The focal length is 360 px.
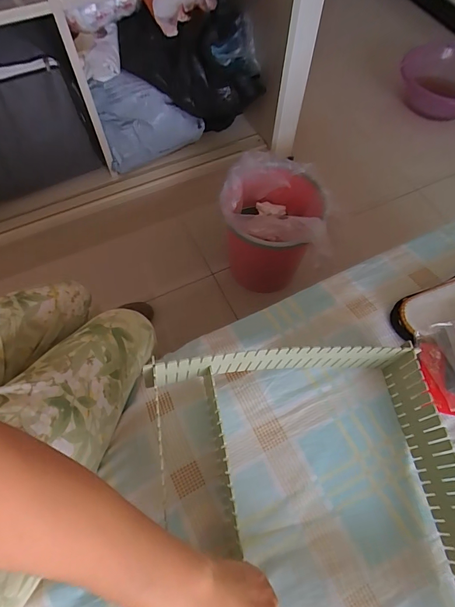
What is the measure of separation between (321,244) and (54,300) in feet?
1.82

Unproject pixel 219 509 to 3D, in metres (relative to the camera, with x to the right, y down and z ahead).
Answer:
(-0.010, 0.232, 0.407)

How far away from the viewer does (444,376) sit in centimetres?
44.0

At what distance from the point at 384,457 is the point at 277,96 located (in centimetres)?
102.4

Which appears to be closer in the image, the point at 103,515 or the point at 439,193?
the point at 103,515

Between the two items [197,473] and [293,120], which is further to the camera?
[293,120]

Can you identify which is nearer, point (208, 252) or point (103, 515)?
point (103, 515)

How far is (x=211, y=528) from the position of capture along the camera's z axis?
0.40 metres

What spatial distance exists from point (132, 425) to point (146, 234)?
0.83 metres

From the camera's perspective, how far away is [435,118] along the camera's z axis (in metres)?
1.38

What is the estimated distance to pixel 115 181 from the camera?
1057 millimetres

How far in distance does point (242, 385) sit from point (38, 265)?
2.897 ft

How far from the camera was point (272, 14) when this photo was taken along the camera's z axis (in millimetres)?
925

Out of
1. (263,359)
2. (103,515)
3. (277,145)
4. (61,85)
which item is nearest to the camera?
(103,515)

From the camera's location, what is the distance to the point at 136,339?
48.0cm

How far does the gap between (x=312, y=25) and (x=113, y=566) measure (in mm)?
1106

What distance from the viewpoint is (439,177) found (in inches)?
49.28

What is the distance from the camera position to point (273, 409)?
1.475 feet

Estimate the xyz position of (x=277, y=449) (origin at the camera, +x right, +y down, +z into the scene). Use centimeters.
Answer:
(6.0, 17.3, 42.8)

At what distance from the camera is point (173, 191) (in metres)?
1.08

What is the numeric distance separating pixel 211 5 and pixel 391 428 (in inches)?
40.96

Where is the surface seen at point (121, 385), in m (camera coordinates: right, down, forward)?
(-0.131, 0.101, 0.445)

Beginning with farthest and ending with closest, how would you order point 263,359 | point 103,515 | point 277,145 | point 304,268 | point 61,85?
point 277,145 > point 304,268 > point 61,85 > point 263,359 > point 103,515
